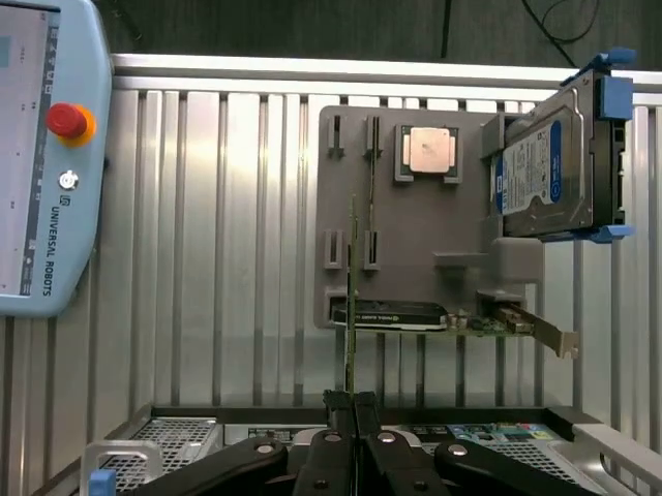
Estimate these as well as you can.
Operator: The ribbed table @ column 238, row 206 — depth?
(a) 16 in (b) 29 in
Robot: a
Operator: Tell me how far into the scene pixel column 209, row 429 sits, measured from the camera.
(a) 14 in (b) 7 in (c) 3 in (d) 1 in
Robot: a
Operator: What distance is pixel column 469, row 377 from the camera at?
(a) 37 in (b) 16 in (c) 24 in
Robot: b
Operator: Along the viewing direction, how far away is pixel column 223, row 131?
(a) 4 in (b) 10 in (c) 16 in (d) 6 in
Robot: c
Operator: In this photo, does pixel column 398, row 244 lie less than 40 in from the point the shot was taken from?
(a) Yes (b) No
Robot: a
Operator: depth from camera for pixel column 368, row 225
(a) 33 in (b) 15 in
Robot: b
Operator: distance the ribbed table @ column 238, row 206 and pixel column 398, row 244
(a) 6 in (b) 12 in
Robot: a
